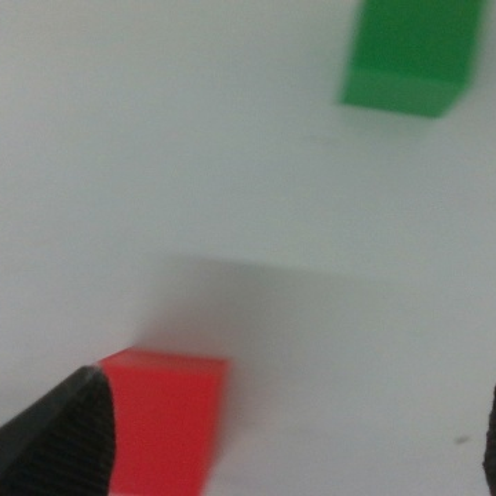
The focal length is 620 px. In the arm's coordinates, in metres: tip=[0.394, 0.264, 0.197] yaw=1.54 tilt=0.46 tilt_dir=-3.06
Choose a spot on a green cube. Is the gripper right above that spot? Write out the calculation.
Green cube: pixel (408, 76)
Going straight down, the gripper lands at: (302, 351)
Error right in the picture ≈ 0.042 m
Error up in the picture ≈ 0.112 m
Picture right, in the arm's axes = (cos(yaw), sin(yaw)) = (cos(1.54), sin(1.54)) = (0.031, 1.000)
Picture up, in the arm's axes = (-sin(yaw), cos(yaw)) = (-1.000, 0.031)
Move = error right × picture right + error up × picture up = 0.042 × (0.031, 1.000) + 0.112 × (-1.000, 0.031) = (-0.111, 0.045) m
Goal = tip + move = (0.394, 0.264) + (-0.111, 0.045) = (0.283, 0.309) m
Distance to move = √((-0.111)² + 0.045²) = 0.120 m
Lined up (within 0.02 m)? 0.120 ≥ 0.02, so no
